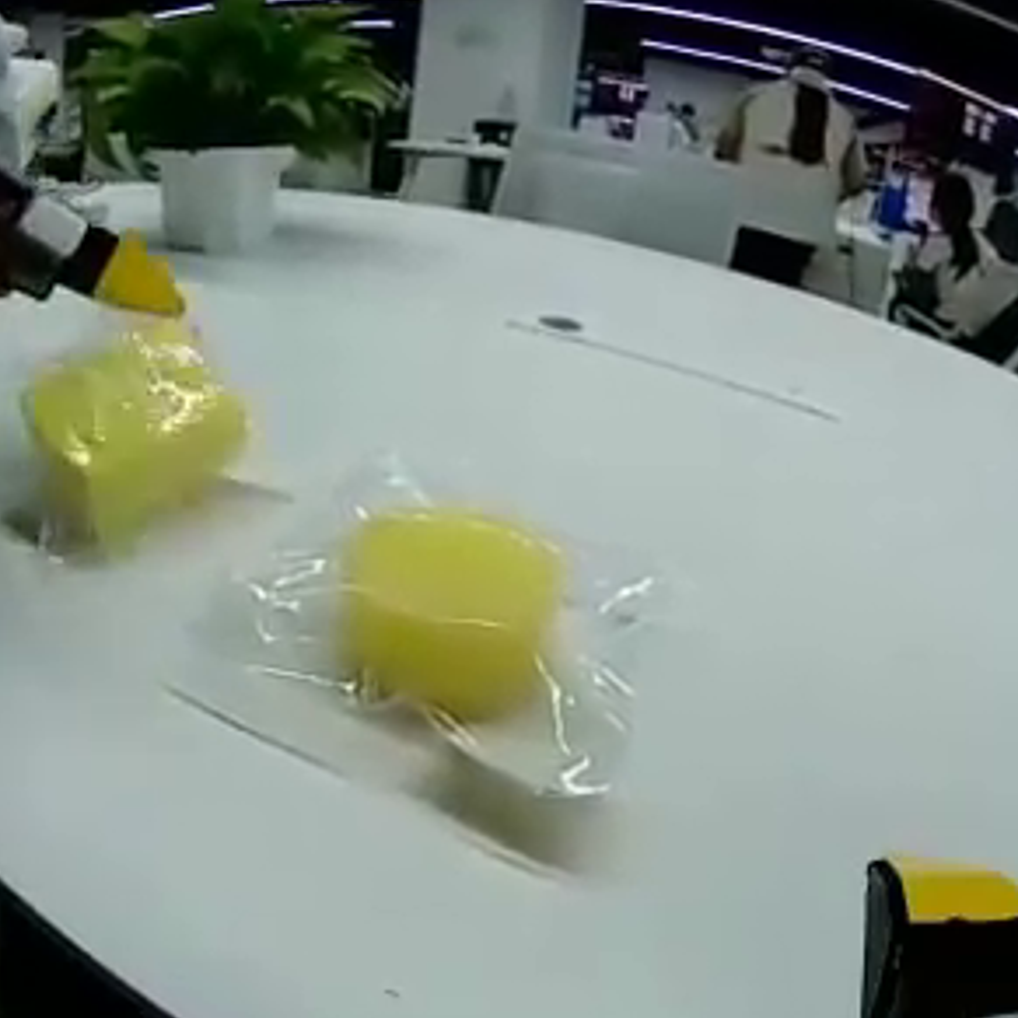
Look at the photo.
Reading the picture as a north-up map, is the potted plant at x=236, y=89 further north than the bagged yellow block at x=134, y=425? Yes
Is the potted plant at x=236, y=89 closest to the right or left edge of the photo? Left
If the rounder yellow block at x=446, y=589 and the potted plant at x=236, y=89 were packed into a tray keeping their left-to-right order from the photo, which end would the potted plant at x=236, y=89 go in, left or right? Left
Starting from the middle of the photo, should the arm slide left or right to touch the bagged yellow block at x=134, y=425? Left
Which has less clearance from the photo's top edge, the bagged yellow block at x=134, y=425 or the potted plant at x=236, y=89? The potted plant
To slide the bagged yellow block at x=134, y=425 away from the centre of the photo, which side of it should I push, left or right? Right
